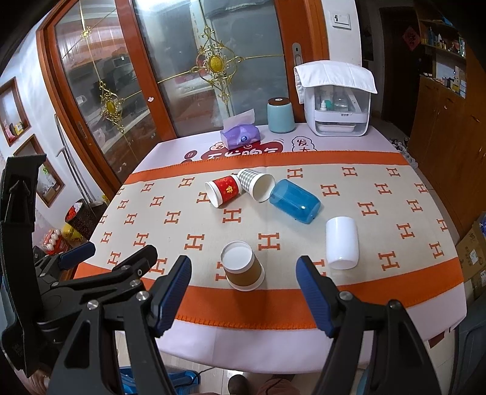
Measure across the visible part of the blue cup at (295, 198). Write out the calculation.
True size ≈ 6.4 cm
Edges: (287, 214), (302, 188)
Size in pixels = √((302 - 287)² + (214 - 188)²) = 30 px
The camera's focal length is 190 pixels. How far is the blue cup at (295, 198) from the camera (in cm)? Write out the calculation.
Depth = focal length · true size / size in pixels = 190 · 6.4 / 30 = 40.5 cm
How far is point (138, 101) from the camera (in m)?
0.800
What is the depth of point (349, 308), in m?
0.066
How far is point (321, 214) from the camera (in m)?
0.405
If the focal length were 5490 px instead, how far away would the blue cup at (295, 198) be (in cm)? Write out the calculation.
Depth = focal length · true size / size in pixels = 5490 · 6.4 / 30 = 1171.2 cm
